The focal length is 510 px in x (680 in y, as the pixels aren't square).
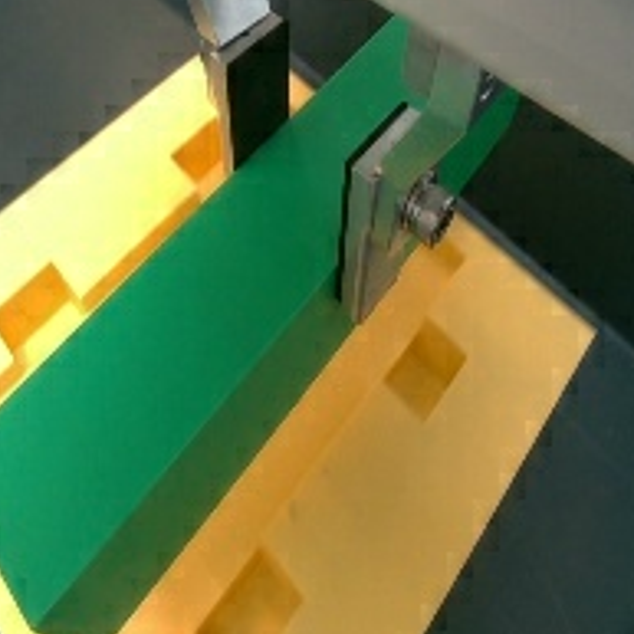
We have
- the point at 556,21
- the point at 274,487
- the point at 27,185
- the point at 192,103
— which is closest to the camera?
the point at 556,21

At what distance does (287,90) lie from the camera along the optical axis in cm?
14.3

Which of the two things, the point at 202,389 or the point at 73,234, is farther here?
the point at 73,234

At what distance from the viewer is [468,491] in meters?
0.196

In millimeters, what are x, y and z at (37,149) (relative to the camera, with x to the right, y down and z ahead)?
(-184, -83, 327)

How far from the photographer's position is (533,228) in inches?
11.90

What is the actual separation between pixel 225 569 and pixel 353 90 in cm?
13.3

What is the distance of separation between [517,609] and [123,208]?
0.229 metres

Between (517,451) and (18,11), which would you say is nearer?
(517,451)

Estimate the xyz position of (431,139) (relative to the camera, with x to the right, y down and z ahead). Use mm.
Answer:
(24, -28, 110)

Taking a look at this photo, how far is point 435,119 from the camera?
0.364ft

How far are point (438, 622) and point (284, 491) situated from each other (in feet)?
0.284

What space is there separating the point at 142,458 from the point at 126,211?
0.161 m

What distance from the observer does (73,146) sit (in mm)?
330

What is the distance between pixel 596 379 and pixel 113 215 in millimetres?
258

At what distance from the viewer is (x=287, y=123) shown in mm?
148

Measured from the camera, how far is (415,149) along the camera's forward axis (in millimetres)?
109

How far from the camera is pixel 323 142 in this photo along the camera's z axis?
14.5 cm

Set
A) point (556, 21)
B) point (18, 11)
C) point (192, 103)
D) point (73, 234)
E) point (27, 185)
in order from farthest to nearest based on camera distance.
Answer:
point (18, 11) > point (27, 185) > point (192, 103) > point (73, 234) > point (556, 21)

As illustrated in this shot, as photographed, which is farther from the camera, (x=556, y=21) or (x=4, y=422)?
(x=4, y=422)

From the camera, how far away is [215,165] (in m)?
0.281

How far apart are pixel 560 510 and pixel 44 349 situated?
25.3cm

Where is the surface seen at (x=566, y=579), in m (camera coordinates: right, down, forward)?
(0.114, 0.090, 0.239)
